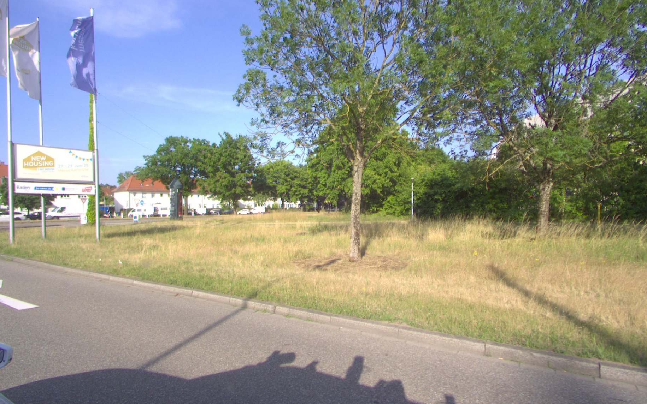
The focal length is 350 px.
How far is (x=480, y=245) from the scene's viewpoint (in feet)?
38.1

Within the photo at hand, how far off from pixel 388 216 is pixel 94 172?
74.0ft

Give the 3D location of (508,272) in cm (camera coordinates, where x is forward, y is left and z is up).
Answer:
(799, -426, -157)

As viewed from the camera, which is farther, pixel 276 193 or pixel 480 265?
pixel 276 193

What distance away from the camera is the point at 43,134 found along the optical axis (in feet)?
59.2

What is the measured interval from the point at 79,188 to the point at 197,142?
154 ft

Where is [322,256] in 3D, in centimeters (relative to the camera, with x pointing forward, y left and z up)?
(1219, 6, -187)

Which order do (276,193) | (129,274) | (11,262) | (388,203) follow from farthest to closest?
(276,193) → (388,203) → (11,262) → (129,274)

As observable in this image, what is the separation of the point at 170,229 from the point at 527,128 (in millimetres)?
22202

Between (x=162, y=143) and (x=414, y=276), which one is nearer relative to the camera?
(x=414, y=276)

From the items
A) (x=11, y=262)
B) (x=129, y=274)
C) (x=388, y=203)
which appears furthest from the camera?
(x=388, y=203)

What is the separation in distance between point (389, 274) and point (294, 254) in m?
4.22

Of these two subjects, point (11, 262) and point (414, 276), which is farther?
point (11, 262)

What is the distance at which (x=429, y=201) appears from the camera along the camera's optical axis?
2828cm

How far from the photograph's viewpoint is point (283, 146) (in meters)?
13.0

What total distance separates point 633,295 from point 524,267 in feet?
8.08

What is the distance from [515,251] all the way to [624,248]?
286 centimetres

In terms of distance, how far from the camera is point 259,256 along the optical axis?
11.8 meters

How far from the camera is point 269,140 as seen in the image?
12808 millimetres

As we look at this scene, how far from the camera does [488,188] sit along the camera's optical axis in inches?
1062

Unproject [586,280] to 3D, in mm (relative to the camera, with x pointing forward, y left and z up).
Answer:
(7010, -5296, -1529)

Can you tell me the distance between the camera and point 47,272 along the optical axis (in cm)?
896

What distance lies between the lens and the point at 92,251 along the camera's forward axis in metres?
13.2
